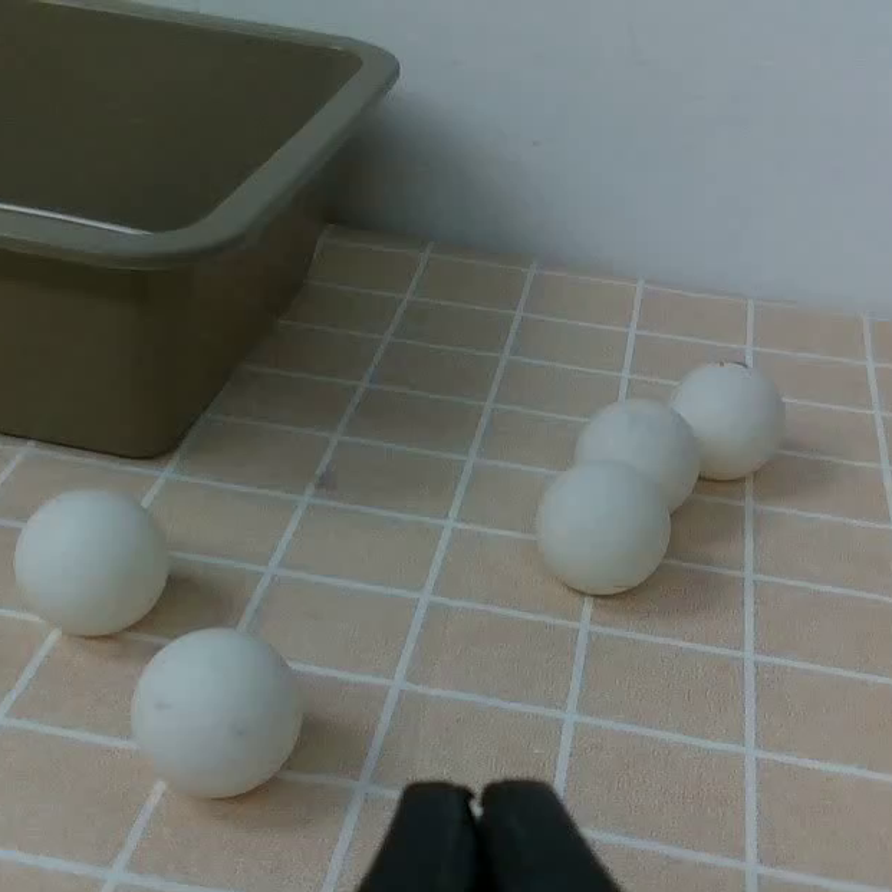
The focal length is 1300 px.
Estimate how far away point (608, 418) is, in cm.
41.5
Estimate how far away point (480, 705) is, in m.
0.353
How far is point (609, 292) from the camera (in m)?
0.571
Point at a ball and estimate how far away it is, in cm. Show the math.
Location: (217, 705)
Edge pixels: (148, 758), (288, 665)
Size in the image = sqrt((288 - 148)**2 + (758 - 665)**2) = 168 px
Real size ~ 3.9 cm
Distance = focal length * real size / size in the image = 1300 * 3.9 / 168 = 30.2 cm
